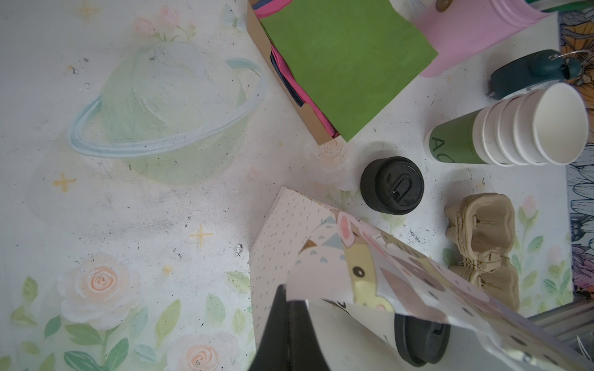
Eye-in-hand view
Depth estimate for pixel (45, 45), please. Round it. Tell me briefly.
The estimated depth of pixel (45, 45) from the camera is 27 cm.
Depth estimate for pixel (100, 342), please. Round it. Tell me briefly.
The estimated depth of pixel (100, 342) from the camera is 29 cm.
Depth estimate for pixel (71, 177), please. Round it. Tell me briefly.
The estimated depth of pixel (71, 177) from the camera is 28 cm.
Depth estimate for pixel (324, 31), please. Round it. Tell me briefly.
The estimated depth of pixel (324, 31) from the camera is 31 cm.
Depth estimate for pixel (514, 15), please. Round it. Tell me briefly.
The estimated depth of pixel (514, 15) from the camera is 25 cm.
